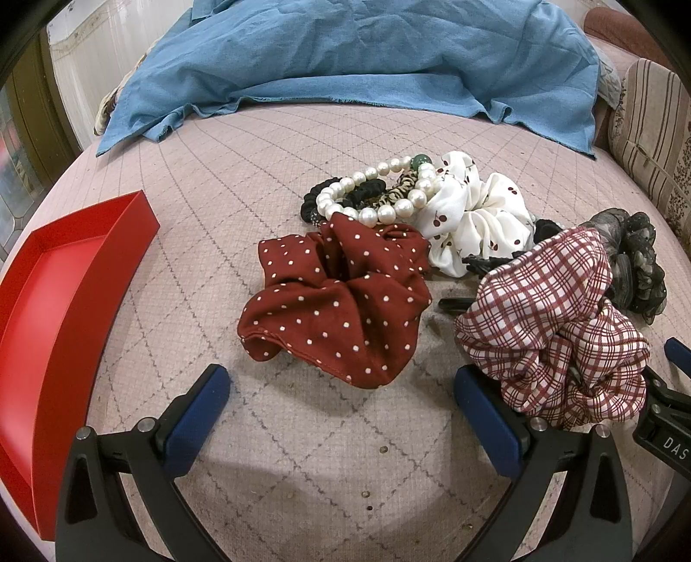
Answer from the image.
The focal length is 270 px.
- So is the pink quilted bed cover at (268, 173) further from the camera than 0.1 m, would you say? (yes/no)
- Yes
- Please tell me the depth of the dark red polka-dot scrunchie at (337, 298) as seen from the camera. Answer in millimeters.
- From the viewpoint of this photo, the dark red polka-dot scrunchie at (337, 298) is 80 mm away.
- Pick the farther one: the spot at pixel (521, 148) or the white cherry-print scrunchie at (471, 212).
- From the camera's viewpoint, the farther of the spot at pixel (521, 148) and the white cherry-print scrunchie at (471, 212) is the spot at pixel (521, 148).
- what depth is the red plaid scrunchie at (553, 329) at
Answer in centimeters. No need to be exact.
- The red plaid scrunchie at (553, 329) appears at a camera distance of 6 cm.
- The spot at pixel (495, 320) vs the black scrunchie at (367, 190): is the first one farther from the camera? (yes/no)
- No
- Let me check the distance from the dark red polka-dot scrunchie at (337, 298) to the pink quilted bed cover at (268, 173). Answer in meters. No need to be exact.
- From the dark red polka-dot scrunchie at (337, 298) to the pink quilted bed cover at (268, 173) it is 0.16 m.
